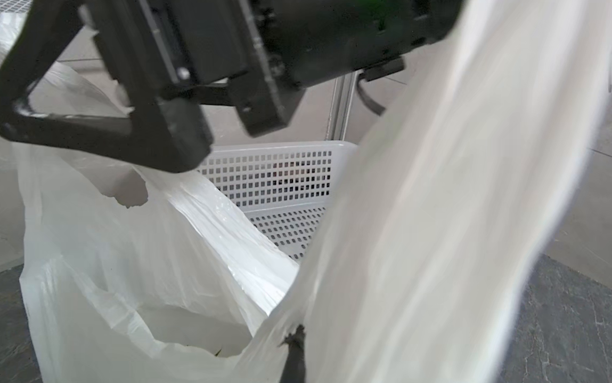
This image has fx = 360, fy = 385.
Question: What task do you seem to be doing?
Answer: Handling or opening a plastic bag

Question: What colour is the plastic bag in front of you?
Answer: White

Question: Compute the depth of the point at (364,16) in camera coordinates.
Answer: 118 millimetres

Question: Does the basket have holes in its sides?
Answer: Yes, many small holes

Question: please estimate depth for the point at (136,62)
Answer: 102 millimetres

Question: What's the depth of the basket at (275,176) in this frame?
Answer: 609 millimetres

